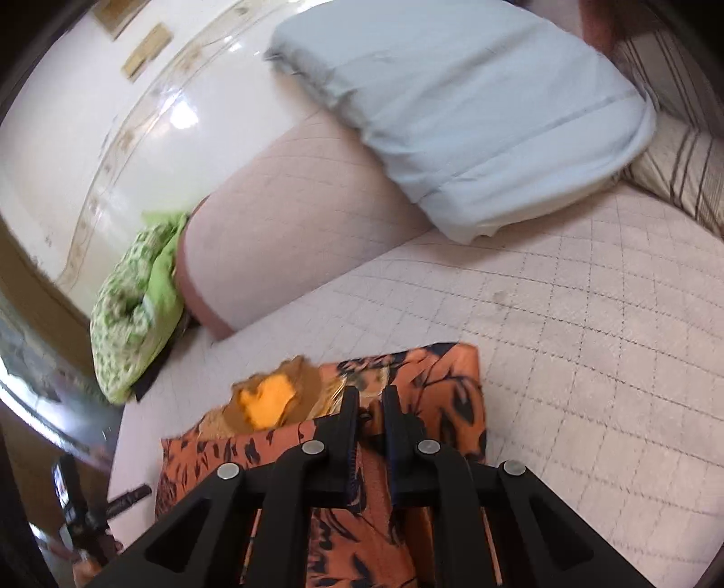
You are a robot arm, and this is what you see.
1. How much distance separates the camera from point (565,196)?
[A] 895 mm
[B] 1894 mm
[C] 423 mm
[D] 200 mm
[D]
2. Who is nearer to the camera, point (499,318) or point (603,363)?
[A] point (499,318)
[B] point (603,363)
[B]
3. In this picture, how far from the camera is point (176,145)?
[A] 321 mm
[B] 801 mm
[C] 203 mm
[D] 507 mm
[D]
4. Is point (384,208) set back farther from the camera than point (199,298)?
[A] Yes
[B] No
[B]
